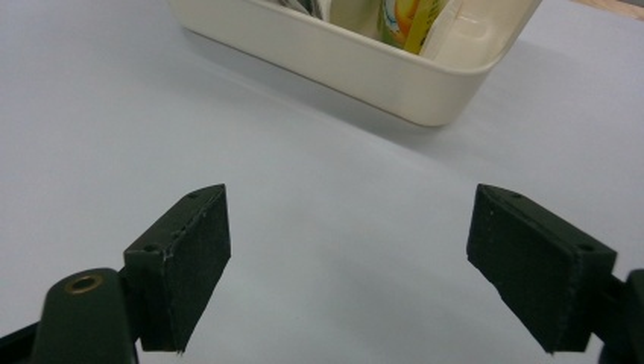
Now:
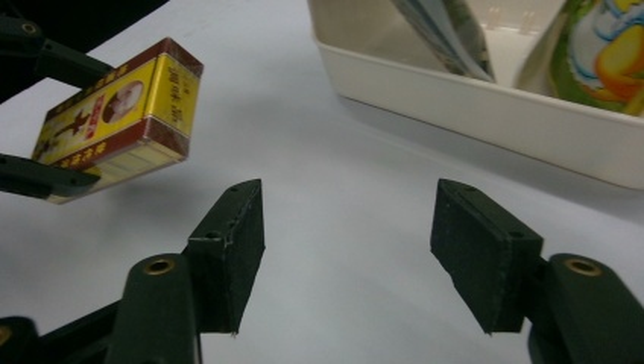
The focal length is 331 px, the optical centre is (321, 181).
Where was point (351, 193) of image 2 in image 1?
[180, 124]
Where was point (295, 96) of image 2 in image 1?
[135, 25]
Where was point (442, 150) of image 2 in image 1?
[277, 88]
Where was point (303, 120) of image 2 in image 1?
[139, 50]
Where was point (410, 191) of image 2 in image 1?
[240, 124]
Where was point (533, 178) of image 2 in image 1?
[352, 115]
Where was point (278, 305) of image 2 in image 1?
[79, 235]
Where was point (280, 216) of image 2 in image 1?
[96, 146]
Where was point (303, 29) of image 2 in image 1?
out of view
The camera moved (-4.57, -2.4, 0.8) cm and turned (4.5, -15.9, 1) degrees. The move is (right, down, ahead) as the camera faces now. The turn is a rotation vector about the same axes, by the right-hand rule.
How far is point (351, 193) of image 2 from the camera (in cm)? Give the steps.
Same point in image 1: (180, 124)
Lens distortion: small
With the camera's turn undone = (180, 124) rotated by (-4.5, 15.9, -1) degrees = (280, 155)
Disparity in x = 280 - 351 = -71 px
Pixels from centre = 280 - 321 = -41 px
Depth = (focal length * move right - pixels from centre * move ahead) / disparity = (331 * (-4.57) - (-41) * 0.8) / (-71) = (-1512.67 - (-32.8)) / (-71) = -1479.87 / (-71) = 20.8 cm
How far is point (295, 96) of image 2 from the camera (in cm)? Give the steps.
Same point in image 1: (135, 25)
Lens distortion: small
With the camera's turn undone = (135, 25) rotated by (-4.5, 15.9, -1) degrees = (244, 72)
Disparity in x = 244 - 295 = -51 px
Pixels from centre = 244 - 321 = -77 px
Depth = (focal length * move right - pixels from centre * move ahead) / disparity = (331 * (-4.57) - (-77) * 0.8) / (-51) = (-1512.67 - (-61.6)) / (-51) = -1451.07 / (-51) = 28.5 cm
